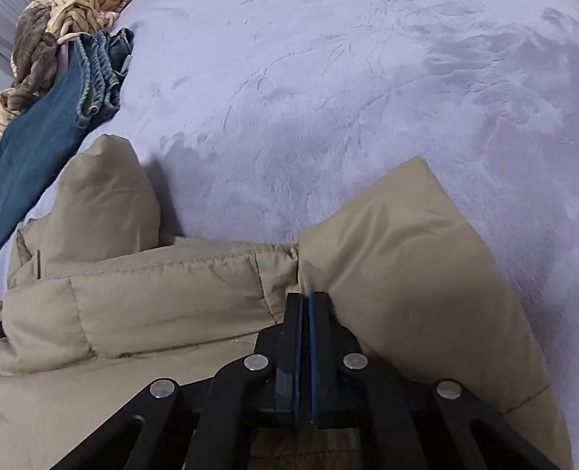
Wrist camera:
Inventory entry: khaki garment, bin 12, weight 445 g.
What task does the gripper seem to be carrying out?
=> It seems to be handling a piece of clothing, perhaps to fold or straighten it.
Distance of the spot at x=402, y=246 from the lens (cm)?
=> approx. 10.3 cm
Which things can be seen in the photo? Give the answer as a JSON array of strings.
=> ["khaki garment", "blue denim item", "patterned brownish fabric", "pale crinkled surface", "black gripper fingers with screws"]
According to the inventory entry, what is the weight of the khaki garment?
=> The khaki garment weighs 445 g.
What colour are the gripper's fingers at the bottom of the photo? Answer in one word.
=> Black
